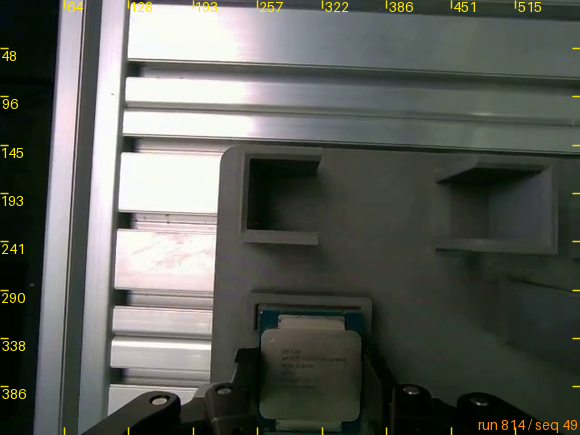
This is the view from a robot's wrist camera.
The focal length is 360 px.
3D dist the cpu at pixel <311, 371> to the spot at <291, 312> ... 1.0 inches
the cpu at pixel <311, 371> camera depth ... 5.8 inches
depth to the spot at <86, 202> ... 7.4 inches
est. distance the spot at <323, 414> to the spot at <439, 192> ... 4.6 inches
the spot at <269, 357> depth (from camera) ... 5.9 inches
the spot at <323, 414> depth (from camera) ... 5.8 inches
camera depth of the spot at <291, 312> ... 6.2 inches
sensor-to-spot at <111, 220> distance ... 7.3 inches
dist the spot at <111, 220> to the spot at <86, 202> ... 0.7 inches
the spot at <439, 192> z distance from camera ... 7.0 inches
